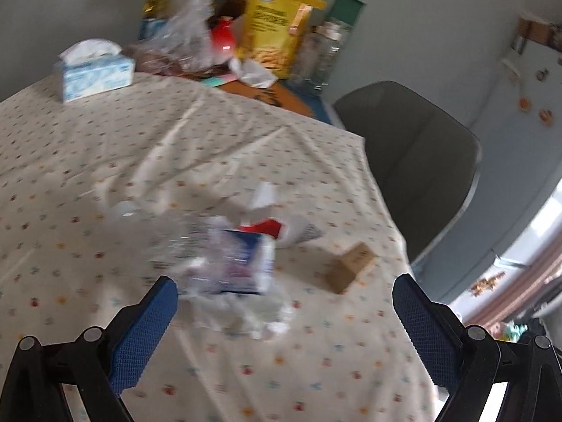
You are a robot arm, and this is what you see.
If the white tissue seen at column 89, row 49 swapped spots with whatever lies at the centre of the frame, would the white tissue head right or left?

right

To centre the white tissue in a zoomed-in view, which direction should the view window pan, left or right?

left

